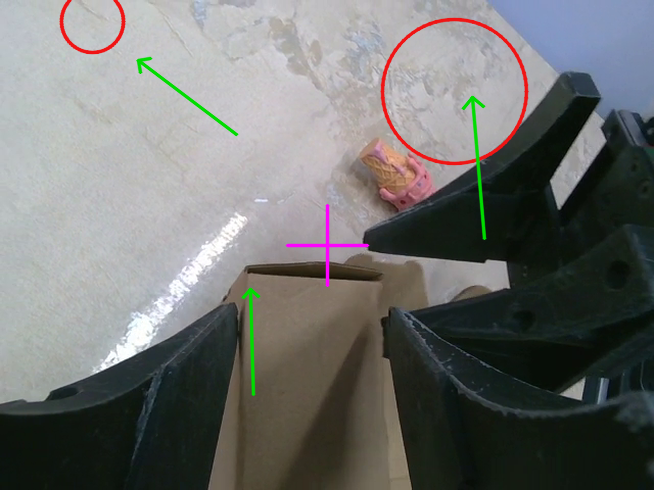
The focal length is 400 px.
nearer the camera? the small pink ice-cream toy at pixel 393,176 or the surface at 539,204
the surface at 539,204
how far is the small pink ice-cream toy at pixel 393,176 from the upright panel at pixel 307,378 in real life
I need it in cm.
18.8 cm
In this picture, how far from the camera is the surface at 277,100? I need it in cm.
30.8 cm
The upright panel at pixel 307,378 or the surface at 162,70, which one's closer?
the upright panel at pixel 307,378
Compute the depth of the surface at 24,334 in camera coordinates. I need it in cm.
19.7 cm
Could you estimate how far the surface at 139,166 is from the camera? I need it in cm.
24.7 cm
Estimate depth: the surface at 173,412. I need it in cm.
8.8 cm
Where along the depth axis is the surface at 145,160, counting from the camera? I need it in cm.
25.0 cm
